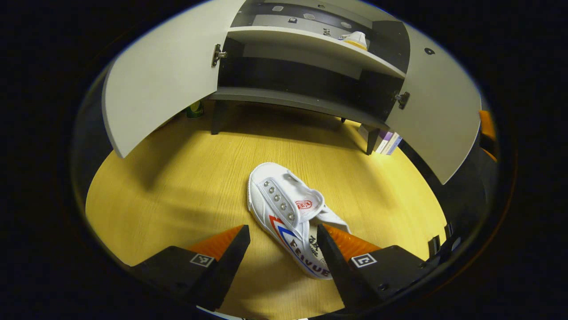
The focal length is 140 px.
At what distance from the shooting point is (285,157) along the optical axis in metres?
0.321

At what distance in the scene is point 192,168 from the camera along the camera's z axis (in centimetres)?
24.3

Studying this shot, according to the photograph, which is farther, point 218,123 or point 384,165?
point 384,165

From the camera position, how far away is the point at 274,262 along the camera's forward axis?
14.9cm

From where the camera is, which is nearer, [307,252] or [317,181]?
[307,252]

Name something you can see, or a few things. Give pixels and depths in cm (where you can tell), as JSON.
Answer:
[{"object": "shelved shoe", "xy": [354, 40]}, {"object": "green-and-yellow toy", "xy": [195, 108], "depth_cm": 35.5}, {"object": "white shoe", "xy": [293, 218], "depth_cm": 14.3}, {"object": "wooden floor", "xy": [177, 186], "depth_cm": 20.4}]

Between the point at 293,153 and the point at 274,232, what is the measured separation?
223 millimetres

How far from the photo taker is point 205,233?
0.523 feet

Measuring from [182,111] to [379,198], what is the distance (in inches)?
27.77

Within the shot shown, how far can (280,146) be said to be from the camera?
0.348 metres

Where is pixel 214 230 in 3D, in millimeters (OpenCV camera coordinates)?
(-100, 111, 168)

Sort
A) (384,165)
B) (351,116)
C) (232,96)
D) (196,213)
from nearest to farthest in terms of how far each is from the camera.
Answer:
(196,213)
(232,96)
(351,116)
(384,165)

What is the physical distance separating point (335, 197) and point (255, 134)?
0.267 meters

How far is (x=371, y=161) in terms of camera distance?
38.1cm

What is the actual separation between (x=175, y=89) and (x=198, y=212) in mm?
208

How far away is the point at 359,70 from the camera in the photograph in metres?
0.400

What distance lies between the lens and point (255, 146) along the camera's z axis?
330 mm

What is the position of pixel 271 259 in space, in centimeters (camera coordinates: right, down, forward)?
(-1.7, 14.9, 15.1)
